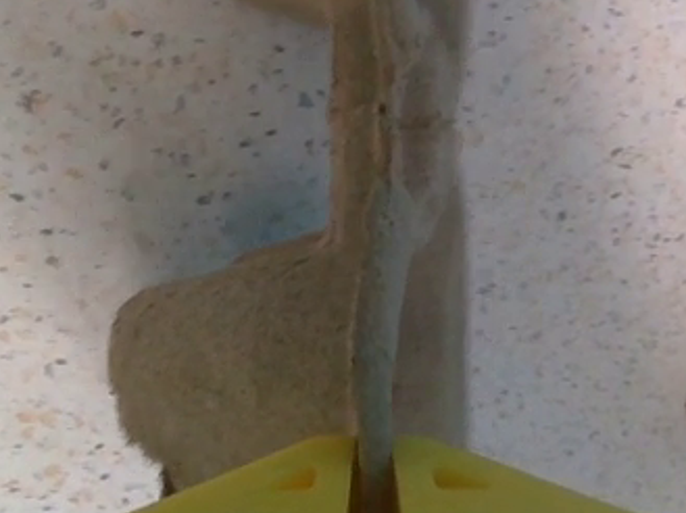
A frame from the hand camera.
If I'm looking through this camera, how far away is the point at x=624, y=372?
1: 4.5 inches
2: 21.0 inches
3: 12.6 inches
4: 7.5 inches
-> 3
What is the distance between the camera and the point at x=63, y=391?
1: 3.9 inches
2: 7.3 inches
3: 25.6 inches
4: 13.7 inches
-> 2
Which would the camera see as farther away: the point at x=662, y=434 or the point at x=622, y=234?
1: the point at x=662, y=434
2: the point at x=622, y=234
-> 1
Give me the depth of the point at x=507, y=32.
1: 6.4 inches
2: 9.0 inches
3: 4.5 inches
4: 12.8 inches
-> 2
